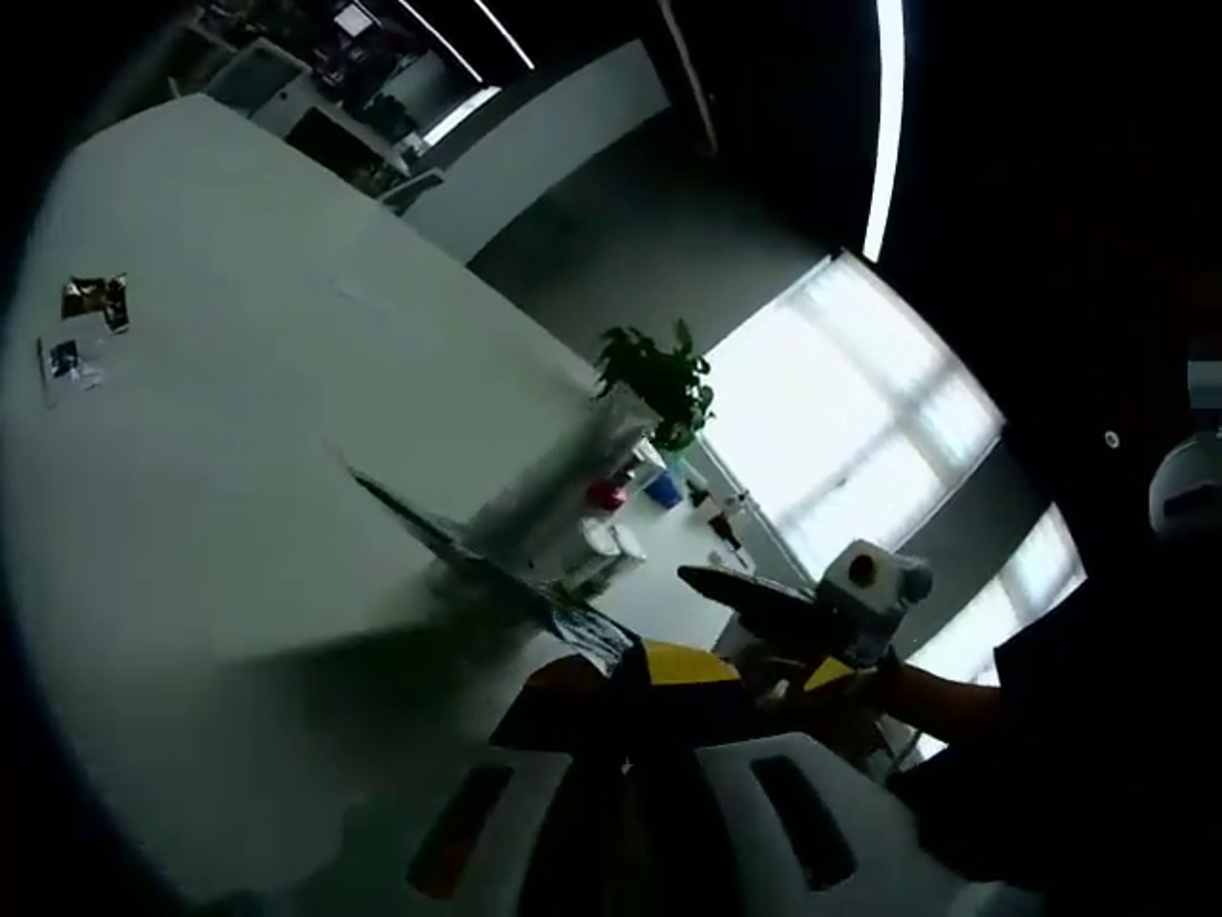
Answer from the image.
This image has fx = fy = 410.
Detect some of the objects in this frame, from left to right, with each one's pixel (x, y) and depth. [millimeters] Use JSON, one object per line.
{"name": "red object", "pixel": [604, 495], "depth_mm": 263}
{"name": "blue cup", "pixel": [663, 490], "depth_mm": 993}
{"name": "green potted plant", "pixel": [671, 383], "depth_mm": 1061}
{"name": "window", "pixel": [841, 413], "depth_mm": 2328}

